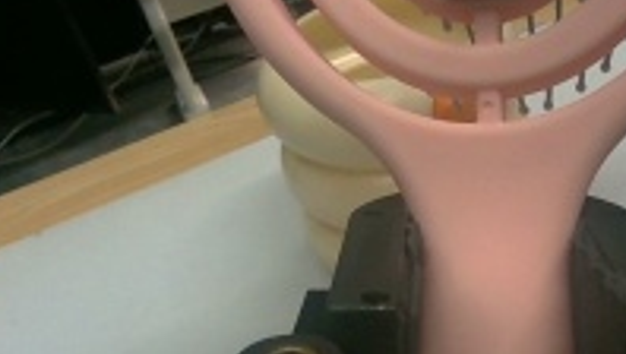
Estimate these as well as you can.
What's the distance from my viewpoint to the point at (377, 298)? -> 0.08 m
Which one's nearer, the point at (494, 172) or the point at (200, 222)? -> The point at (494, 172)
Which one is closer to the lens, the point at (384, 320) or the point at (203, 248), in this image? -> The point at (384, 320)
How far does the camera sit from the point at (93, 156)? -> 1.80 m
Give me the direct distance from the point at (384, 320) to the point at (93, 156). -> 1.81 m
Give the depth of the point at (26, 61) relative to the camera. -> 1.76 m
